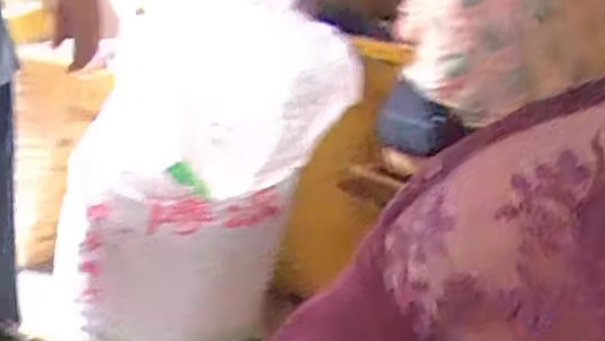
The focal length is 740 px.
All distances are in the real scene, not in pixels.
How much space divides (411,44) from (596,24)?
0.423 m

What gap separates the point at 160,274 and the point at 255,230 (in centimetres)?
22.8

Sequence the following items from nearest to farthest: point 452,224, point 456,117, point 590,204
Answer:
1. point 590,204
2. point 452,224
3. point 456,117

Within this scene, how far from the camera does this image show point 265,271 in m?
1.737

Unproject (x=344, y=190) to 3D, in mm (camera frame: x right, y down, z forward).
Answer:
(96, 48, 1753)

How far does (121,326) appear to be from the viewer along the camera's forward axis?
160.1cm

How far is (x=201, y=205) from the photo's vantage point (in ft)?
4.791

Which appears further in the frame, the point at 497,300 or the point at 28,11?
the point at 28,11

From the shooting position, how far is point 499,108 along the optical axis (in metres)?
1.674

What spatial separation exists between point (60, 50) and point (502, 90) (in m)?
1.009

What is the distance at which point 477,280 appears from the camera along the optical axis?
0.195m

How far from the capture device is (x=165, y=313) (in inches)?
65.27

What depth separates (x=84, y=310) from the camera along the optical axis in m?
1.509

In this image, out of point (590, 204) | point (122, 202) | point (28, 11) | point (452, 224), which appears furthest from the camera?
point (28, 11)

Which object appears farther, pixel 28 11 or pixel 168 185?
pixel 28 11

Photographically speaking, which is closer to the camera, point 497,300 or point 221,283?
point 497,300

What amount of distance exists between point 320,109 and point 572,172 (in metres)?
1.180

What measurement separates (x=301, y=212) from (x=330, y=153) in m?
0.167

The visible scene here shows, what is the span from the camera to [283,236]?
1.692m

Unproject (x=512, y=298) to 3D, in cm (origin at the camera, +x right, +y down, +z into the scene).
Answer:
(5.1, 3.1, 19.0)

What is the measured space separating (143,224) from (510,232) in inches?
51.18

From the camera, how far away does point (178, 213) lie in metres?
1.459

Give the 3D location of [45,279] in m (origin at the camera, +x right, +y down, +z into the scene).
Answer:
(-0.709, 0.303, 1.966)
